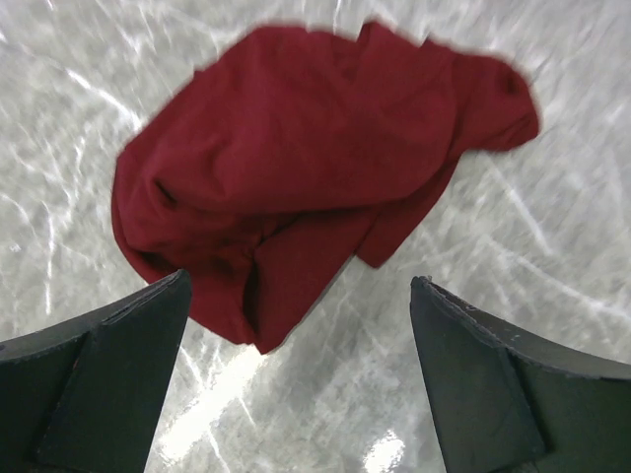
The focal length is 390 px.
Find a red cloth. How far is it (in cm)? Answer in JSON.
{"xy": [303, 152], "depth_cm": 24.3}
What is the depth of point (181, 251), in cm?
27.6
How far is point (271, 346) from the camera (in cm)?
27.3
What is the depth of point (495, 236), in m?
0.297
